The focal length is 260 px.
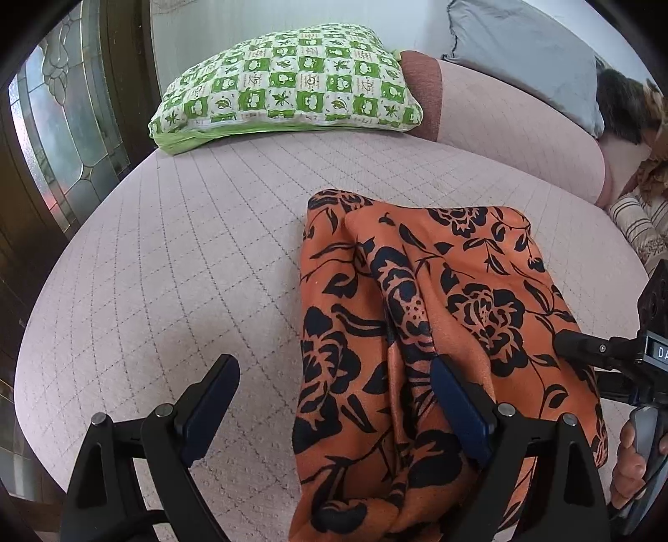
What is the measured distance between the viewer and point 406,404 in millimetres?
110

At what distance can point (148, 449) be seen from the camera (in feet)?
0.158

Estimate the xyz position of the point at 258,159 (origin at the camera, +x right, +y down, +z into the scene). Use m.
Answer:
(-0.112, -0.195, 0.345)

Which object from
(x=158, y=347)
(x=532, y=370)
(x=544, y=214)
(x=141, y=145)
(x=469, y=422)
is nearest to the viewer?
(x=469, y=422)

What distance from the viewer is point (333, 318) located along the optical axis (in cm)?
12.9

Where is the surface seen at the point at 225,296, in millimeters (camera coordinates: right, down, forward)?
(-86, 7, 195)

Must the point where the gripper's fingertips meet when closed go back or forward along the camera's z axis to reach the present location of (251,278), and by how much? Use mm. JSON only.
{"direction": "forward", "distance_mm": 76}

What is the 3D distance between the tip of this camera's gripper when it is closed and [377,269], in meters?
0.053

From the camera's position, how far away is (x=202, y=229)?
24.5 cm

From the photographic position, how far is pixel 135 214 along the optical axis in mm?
267

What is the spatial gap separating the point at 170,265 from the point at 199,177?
0.589 ft

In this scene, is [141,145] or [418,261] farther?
[141,145]

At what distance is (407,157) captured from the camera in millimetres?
377

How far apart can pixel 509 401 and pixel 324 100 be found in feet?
1.481

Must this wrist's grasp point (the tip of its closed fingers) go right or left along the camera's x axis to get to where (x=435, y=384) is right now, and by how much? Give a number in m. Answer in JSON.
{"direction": "right", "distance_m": 0.045}

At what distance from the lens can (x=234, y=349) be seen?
0.168 m

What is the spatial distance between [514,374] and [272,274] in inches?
7.48

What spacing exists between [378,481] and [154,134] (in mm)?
539

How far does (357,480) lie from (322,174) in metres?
0.331

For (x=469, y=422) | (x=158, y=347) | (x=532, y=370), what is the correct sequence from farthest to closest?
(x=158, y=347), (x=532, y=370), (x=469, y=422)

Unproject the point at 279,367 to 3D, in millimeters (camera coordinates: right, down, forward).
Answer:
(-35, 53, 162)

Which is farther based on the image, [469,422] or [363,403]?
[363,403]

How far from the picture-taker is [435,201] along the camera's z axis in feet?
0.981

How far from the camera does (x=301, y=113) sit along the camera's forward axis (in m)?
0.348

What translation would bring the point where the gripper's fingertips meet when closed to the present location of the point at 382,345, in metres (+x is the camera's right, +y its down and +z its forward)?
(0.028, -0.003, 0.004)

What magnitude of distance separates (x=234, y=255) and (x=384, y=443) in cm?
19.6

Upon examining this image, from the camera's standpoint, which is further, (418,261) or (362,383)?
(418,261)
